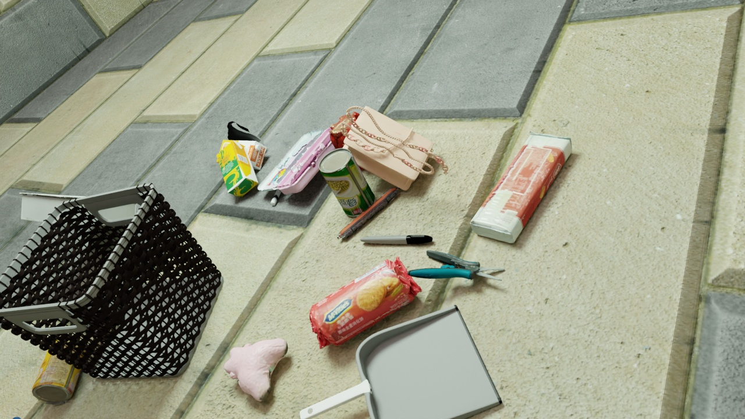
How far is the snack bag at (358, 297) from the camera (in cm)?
82.4
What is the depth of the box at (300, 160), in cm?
117.1
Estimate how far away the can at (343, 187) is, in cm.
100.3
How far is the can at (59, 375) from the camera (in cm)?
99.0
